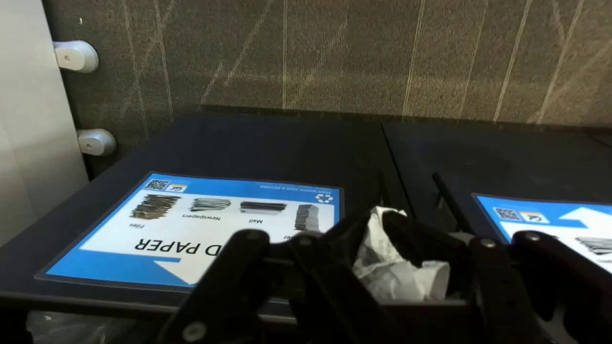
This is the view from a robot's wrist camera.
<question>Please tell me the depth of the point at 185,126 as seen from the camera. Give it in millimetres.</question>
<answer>736</answer>
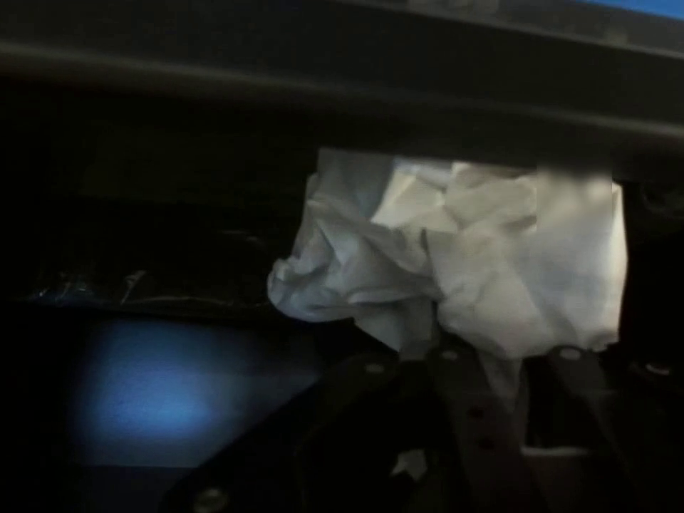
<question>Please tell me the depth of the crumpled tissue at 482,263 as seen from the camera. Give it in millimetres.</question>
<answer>125</answer>
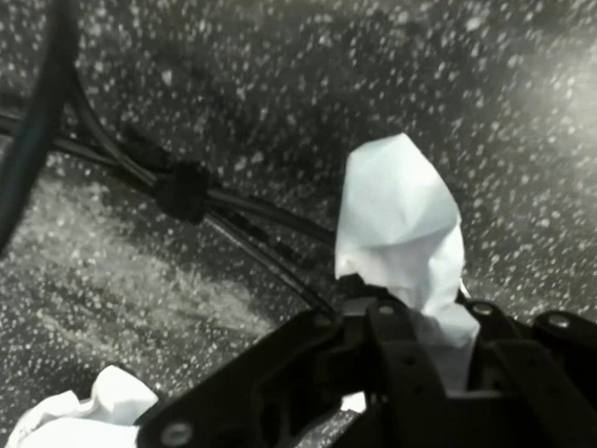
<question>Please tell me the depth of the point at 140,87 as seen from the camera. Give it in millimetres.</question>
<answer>158</answer>
